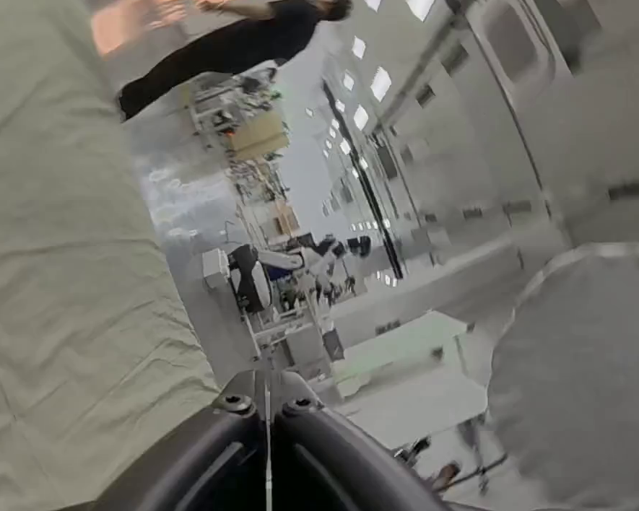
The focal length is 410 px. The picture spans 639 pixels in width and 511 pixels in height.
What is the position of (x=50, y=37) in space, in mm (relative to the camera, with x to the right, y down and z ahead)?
(-573, -456, 658)

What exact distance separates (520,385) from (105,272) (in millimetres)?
1302

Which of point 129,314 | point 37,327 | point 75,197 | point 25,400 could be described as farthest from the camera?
point 129,314

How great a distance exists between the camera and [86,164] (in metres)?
0.778

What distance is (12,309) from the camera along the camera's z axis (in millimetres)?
445

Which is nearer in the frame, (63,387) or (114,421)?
(63,387)

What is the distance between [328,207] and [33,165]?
23.301 feet

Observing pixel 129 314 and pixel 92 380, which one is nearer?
pixel 92 380

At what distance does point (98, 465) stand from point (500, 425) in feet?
4.082

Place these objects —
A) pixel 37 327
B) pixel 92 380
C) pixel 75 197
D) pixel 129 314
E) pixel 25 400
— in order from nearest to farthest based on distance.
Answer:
pixel 25 400, pixel 37 327, pixel 92 380, pixel 75 197, pixel 129 314

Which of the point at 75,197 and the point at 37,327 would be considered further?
the point at 75,197

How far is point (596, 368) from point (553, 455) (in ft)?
0.973

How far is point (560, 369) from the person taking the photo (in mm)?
1174

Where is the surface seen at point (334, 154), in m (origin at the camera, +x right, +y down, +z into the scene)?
(0.298, -1.862, 7.407)

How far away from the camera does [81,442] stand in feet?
1.717

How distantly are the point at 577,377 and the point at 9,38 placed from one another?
5.500 feet

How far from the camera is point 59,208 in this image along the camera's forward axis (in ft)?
2.075

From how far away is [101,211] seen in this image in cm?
82.1

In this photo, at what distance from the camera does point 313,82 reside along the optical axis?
7.051m

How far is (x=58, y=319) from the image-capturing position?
1.834 feet

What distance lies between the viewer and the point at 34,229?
0.536 m

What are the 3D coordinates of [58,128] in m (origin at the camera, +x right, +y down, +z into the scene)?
(-0.513, -0.241, 0.666)

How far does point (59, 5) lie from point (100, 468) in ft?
3.294
